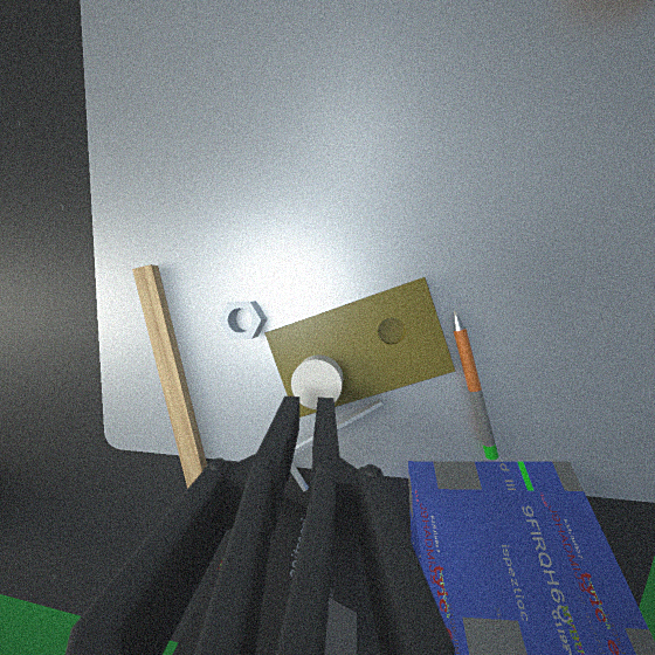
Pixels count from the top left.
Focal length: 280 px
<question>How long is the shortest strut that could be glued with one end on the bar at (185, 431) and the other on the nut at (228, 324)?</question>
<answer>Approx. 4.3 cm.</answer>
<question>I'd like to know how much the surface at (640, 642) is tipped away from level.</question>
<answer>Approx. 45 deg.</answer>
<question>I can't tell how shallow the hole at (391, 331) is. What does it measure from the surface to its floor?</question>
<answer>Approx. 0.6 cm.</answer>
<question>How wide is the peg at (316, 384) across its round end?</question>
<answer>Approx. 3.2 cm.</answer>
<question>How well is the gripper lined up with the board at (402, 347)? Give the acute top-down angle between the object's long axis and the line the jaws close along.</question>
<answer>Approx. 22 deg.</answer>
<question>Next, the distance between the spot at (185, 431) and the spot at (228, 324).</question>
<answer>Approx. 9.0 cm.</answer>
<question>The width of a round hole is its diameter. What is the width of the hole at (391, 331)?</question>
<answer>Approx. 1.8 cm.</answer>
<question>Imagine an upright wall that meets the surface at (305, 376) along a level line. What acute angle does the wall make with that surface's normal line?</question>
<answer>Approx. 0 deg.</answer>
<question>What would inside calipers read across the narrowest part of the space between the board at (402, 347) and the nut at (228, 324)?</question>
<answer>Approx. 0.5 cm.</answer>
